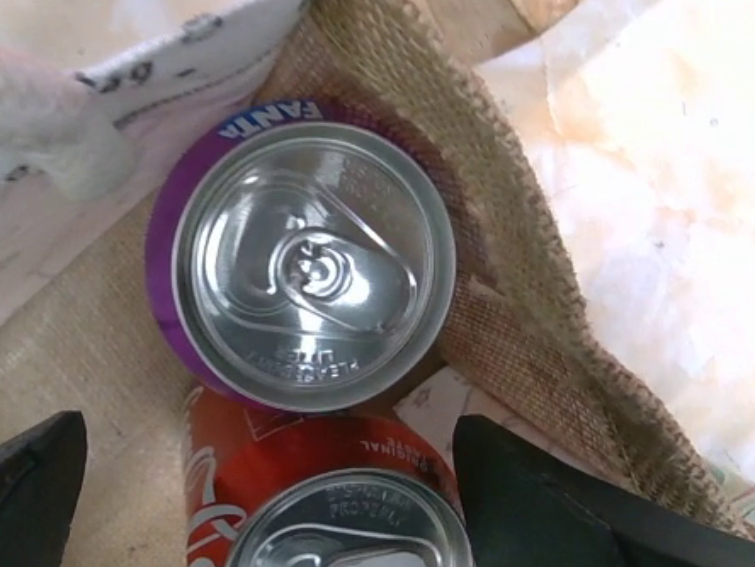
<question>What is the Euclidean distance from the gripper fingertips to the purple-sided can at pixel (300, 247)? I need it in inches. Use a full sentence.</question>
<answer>The purple-sided can at pixel (300, 247) is located 1.7 inches from the end effector's fingertips.</answer>
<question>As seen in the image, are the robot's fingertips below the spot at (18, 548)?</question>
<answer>No.</answer>
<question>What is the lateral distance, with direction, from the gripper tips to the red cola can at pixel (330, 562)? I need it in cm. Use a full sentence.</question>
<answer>Compared with the fingertips, the red cola can at pixel (330, 562) sits off to the side by 1.2 centimetres to the right.</answer>
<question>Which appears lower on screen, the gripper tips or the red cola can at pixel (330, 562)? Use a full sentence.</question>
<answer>In the picture, the red cola can at pixel (330, 562) appears lower than the gripper tips.</answer>
